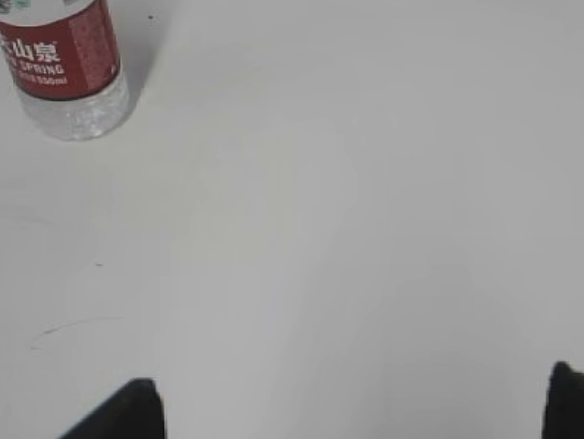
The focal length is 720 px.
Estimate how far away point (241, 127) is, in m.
0.473
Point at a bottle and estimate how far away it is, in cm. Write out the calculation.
Position in the image: (49, 38)
Edges: (2, 50), (111, 23)
Apparent size = √((111 - 2)² + (50 - 23)²) = 112 px
Physical size ≈ 6.1 cm
Distance from the camera = focal length × physical size / apparent size = 720 × 6.1 / 112 = 39.2 cm
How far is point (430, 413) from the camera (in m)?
0.359
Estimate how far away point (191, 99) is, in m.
0.485
